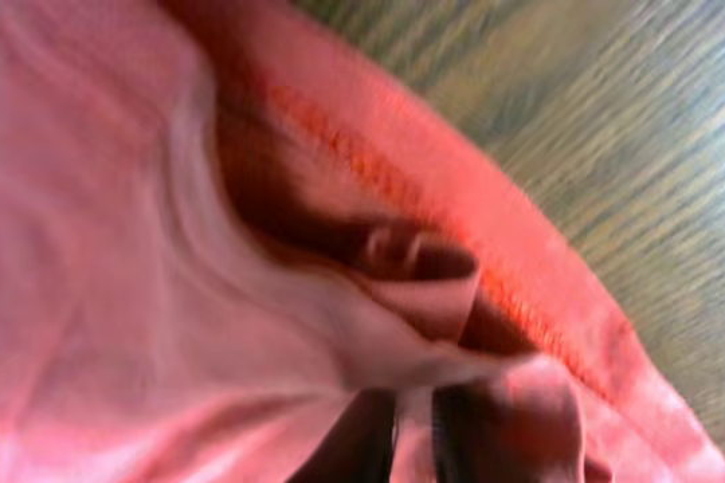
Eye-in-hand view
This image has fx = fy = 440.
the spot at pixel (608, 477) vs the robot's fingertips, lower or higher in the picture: lower
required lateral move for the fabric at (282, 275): left
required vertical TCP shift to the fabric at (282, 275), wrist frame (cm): up 2.8
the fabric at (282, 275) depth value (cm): 8.8
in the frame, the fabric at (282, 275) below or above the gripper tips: above
